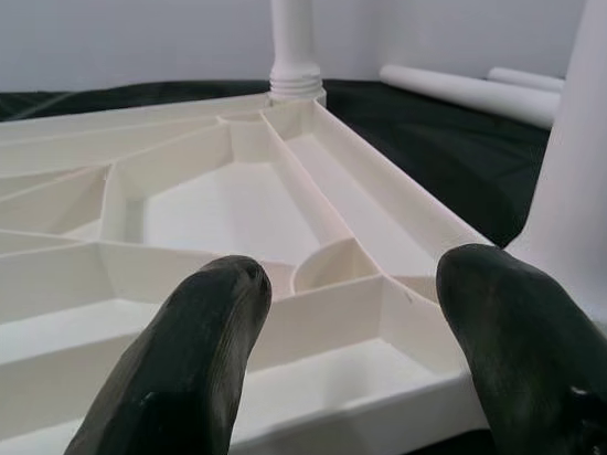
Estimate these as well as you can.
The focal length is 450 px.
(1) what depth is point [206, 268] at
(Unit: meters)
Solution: 0.088 m.
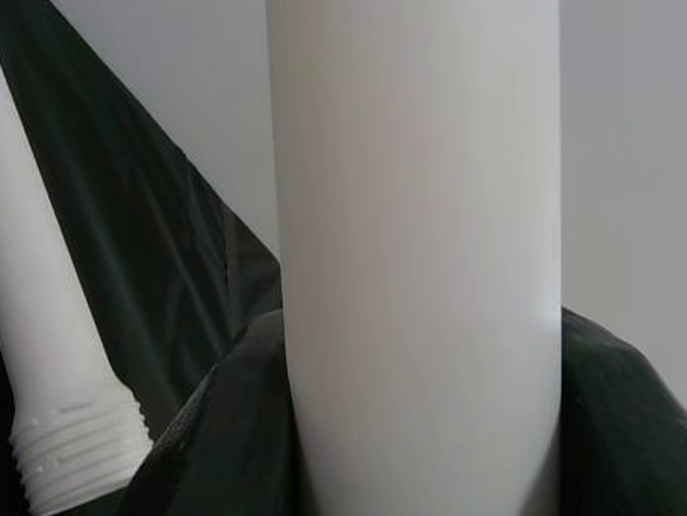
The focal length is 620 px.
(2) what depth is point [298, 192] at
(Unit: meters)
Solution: 0.068 m.
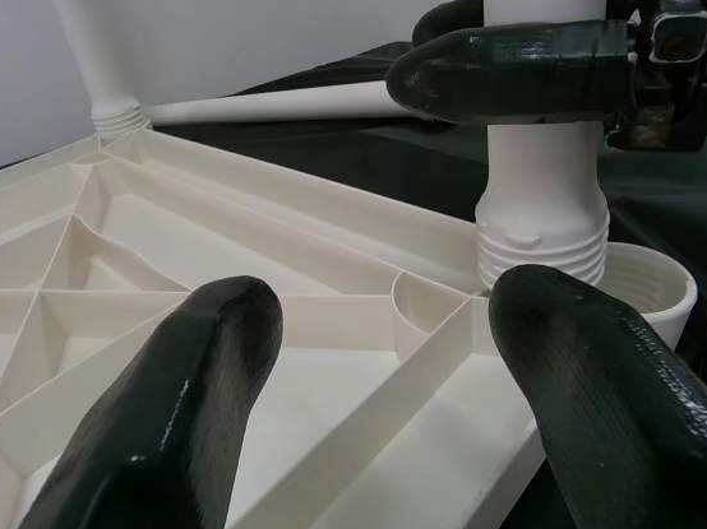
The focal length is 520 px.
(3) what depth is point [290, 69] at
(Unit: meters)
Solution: 0.727 m.
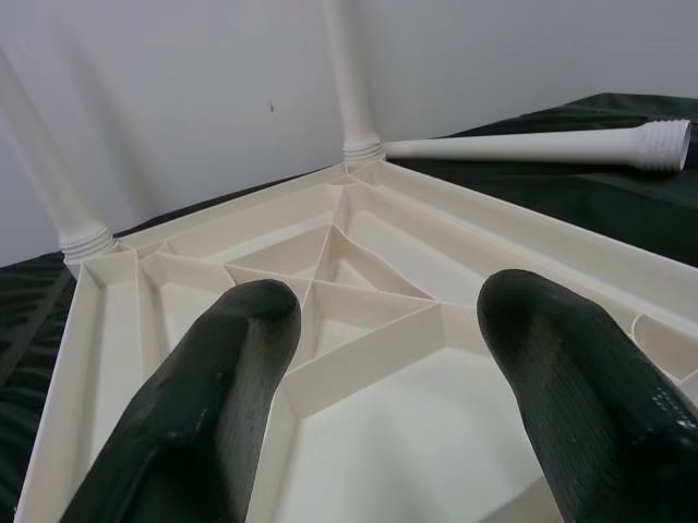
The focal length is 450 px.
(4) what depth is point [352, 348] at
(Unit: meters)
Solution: 0.254 m.
